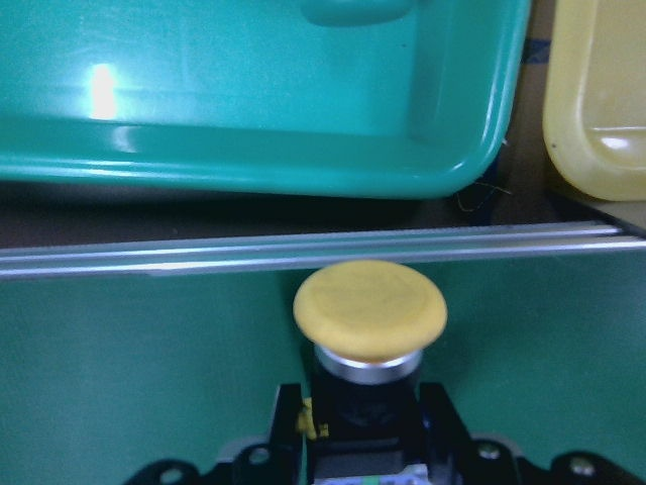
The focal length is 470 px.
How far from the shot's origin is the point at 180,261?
5.90 inches

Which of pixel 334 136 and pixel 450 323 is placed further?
pixel 334 136

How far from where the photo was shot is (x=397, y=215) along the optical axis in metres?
0.214

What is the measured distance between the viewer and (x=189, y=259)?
151mm

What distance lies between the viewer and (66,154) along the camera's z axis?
180mm

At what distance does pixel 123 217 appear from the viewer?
212mm

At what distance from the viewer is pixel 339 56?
18.7cm

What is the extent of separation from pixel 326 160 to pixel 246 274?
0.061m

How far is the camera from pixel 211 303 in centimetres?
15.3

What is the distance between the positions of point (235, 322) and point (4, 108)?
13.7 cm

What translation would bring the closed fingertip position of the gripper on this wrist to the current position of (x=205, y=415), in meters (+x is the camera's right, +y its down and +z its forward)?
(-0.055, 0.003, 0.008)

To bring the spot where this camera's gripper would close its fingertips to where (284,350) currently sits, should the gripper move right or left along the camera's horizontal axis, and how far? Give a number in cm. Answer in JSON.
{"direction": "left", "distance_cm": 2.6}

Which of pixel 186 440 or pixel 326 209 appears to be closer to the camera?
pixel 186 440

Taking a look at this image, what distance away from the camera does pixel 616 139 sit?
198 millimetres

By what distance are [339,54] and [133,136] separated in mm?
90

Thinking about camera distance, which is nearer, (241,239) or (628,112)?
(241,239)

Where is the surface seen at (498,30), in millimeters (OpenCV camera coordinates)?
(60, -73, 164)

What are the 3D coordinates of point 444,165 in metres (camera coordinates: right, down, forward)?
(0.045, -0.029, 0.182)

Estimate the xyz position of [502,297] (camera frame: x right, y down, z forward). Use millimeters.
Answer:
(57, 19, 154)

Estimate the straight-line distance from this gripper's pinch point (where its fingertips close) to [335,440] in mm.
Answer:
31

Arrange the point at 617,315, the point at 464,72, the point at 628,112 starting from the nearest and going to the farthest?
the point at 617,315
the point at 464,72
the point at 628,112

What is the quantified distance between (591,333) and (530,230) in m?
0.040

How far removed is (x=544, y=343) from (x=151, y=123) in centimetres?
17.4

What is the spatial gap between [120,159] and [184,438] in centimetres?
10.8

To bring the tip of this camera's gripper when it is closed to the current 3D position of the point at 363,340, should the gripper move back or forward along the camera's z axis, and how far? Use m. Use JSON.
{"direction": "back", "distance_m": 0.037}

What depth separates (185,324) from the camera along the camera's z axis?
156mm

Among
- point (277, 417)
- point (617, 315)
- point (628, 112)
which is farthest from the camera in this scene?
point (628, 112)
